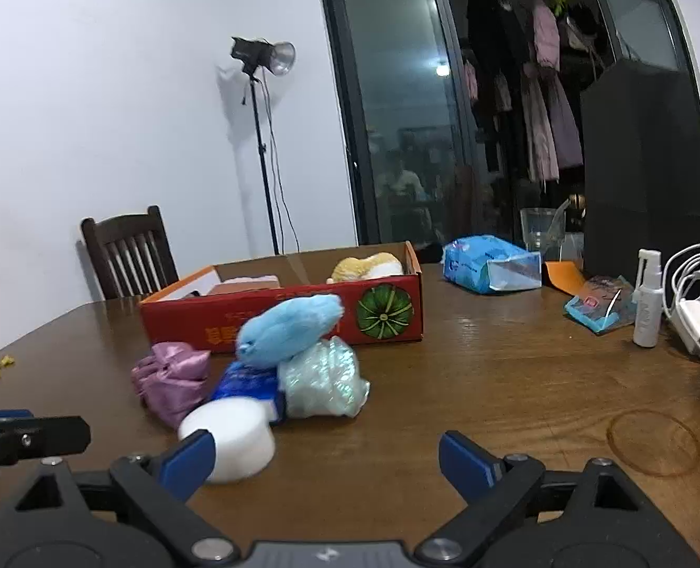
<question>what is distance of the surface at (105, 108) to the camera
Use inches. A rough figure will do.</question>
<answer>Estimated at 39 inches.</answer>
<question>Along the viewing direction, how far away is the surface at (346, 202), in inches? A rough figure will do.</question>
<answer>Maybe 78 inches.</answer>
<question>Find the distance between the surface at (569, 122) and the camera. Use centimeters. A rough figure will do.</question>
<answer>254 centimeters, roughly.</answer>
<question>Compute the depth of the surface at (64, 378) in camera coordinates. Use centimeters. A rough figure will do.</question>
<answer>It's about 40 centimeters away.</answer>
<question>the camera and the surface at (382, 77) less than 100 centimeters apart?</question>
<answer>no</answer>
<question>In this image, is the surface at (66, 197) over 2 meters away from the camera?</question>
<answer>no</answer>
